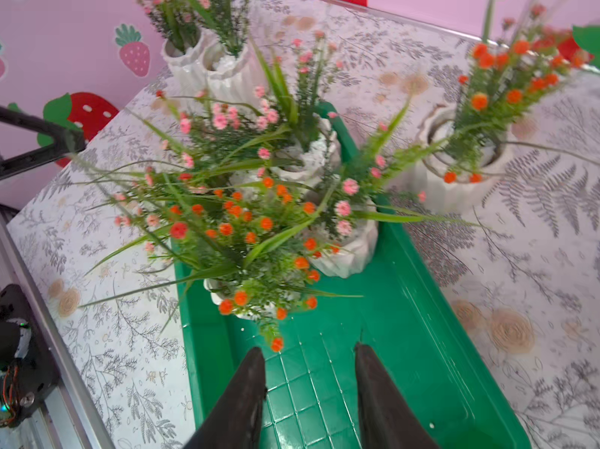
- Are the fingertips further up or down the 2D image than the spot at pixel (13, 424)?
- The fingertips are further up in the 2D image.
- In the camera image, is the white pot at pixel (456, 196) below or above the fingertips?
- In the camera image, the white pot at pixel (456, 196) is above the fingertips.
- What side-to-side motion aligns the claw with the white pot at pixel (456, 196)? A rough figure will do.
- The arm's lateral step to align the jaws with the white pot at pixel (456, 196) is 15 cm right.
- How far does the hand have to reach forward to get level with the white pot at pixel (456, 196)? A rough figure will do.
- In the gripper's forward direction, the gap from the tips to the white pot at pixel (456, 196) measures 19 cm.
